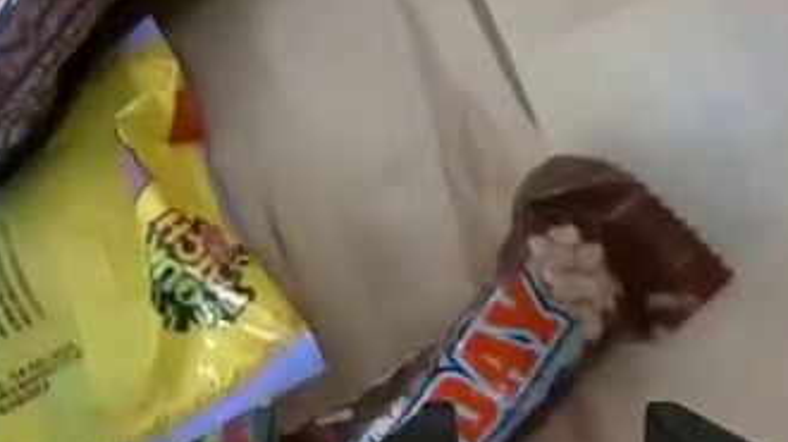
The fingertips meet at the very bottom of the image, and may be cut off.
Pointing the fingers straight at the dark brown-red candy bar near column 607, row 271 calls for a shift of 1.0 cm right and 1.5 cm up.
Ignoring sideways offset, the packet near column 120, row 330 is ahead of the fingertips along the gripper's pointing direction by 3.8 cm.
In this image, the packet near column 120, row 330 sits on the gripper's left.
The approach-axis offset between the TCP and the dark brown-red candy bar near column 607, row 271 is 2.7 cm.
